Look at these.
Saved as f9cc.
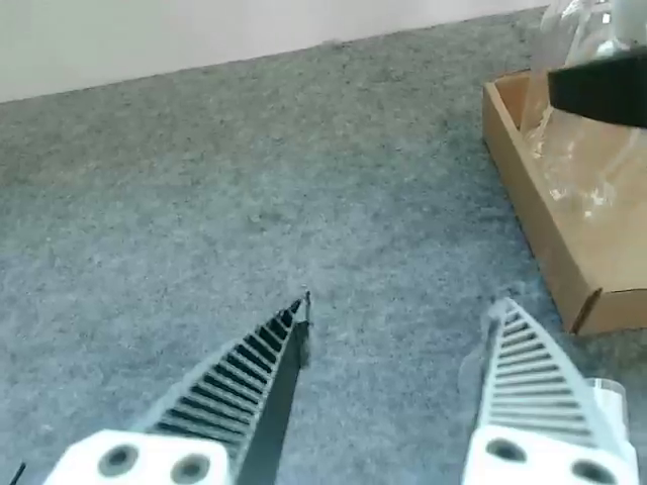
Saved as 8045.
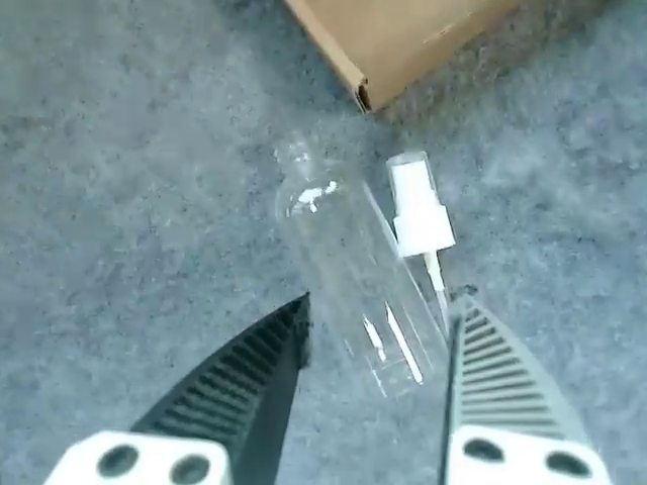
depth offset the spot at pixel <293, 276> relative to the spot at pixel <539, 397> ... 12.6 cm
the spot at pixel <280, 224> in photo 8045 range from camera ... 21.3 cm
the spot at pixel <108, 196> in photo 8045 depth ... 22.9 cm
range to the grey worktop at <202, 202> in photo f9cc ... 31.8 cm
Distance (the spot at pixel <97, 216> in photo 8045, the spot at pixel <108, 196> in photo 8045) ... 1.2 cm
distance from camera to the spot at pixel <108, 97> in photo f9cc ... 42.3 cm
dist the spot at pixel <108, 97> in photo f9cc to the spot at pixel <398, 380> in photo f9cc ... 36.8 cm
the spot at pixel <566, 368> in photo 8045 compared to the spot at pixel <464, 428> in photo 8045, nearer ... the spot at pixel <464, 428> in photo 8045
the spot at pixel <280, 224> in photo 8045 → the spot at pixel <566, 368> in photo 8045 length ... 13.9 cm
